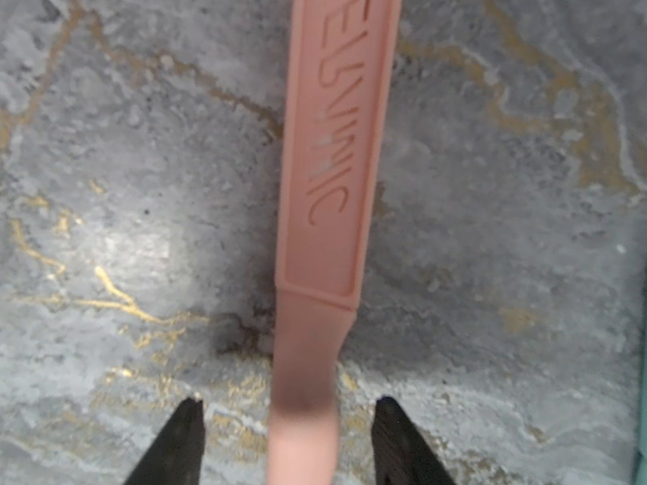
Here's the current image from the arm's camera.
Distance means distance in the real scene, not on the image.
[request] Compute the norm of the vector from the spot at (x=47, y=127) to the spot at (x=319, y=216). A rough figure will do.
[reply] About 6 centimetres.
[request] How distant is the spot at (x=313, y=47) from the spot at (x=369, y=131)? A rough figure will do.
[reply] About 2 centimetres.
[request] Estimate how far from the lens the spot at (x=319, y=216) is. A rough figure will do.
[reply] About 8 centimetres.
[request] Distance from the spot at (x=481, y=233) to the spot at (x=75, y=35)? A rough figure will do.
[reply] About 10 centimetres.
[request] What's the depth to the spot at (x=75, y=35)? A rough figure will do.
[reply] About 7 centimetres.
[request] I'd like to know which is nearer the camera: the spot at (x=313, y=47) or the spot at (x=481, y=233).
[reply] The spot at (x=313, y=47).
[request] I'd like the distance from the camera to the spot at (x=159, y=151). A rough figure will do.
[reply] About 8 centimetres.
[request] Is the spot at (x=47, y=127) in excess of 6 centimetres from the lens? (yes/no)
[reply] Yes.
